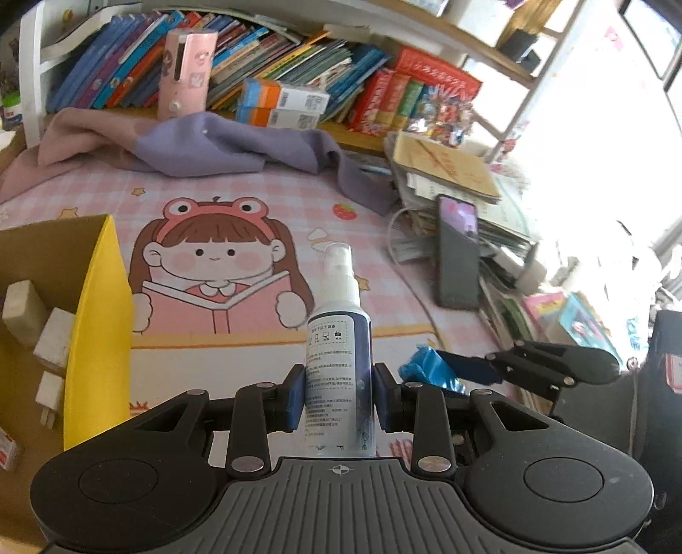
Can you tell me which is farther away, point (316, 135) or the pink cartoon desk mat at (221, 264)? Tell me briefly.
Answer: point (316, 135)
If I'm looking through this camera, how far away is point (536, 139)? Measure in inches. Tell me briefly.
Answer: Point (536, 139) sits about 34.8 inches away.
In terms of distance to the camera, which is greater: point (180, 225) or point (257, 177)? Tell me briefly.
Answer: Point (257, 177).
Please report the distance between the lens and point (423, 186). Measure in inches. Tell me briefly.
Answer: About 16.8 inches from the camera.
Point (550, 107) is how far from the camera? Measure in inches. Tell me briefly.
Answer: That's 30.4 inches.
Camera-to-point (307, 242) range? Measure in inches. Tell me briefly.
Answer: 15.5 inches or so.
